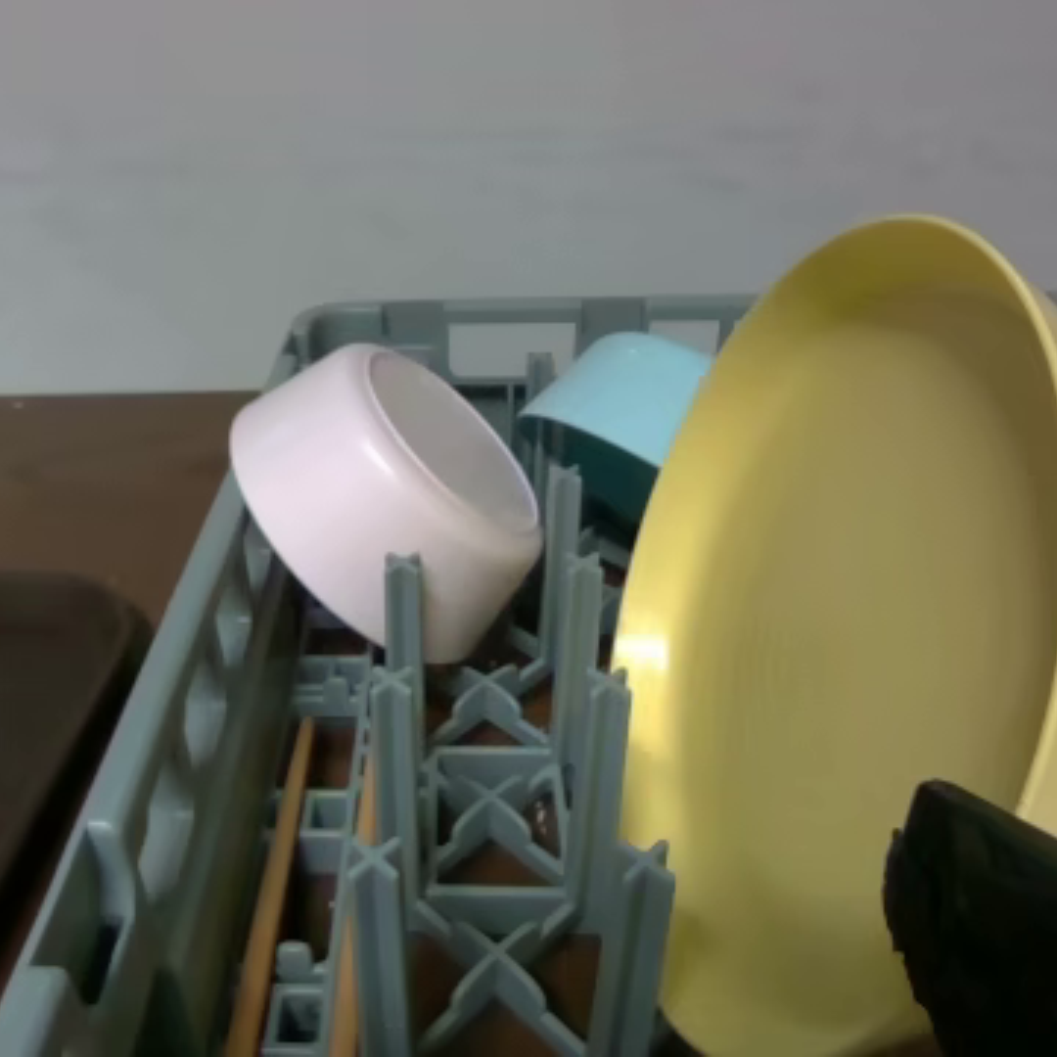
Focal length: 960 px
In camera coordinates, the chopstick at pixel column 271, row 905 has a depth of 26.4 cm.
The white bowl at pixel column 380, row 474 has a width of 10.4 cm.
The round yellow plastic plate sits 21.9 cm from the camera.
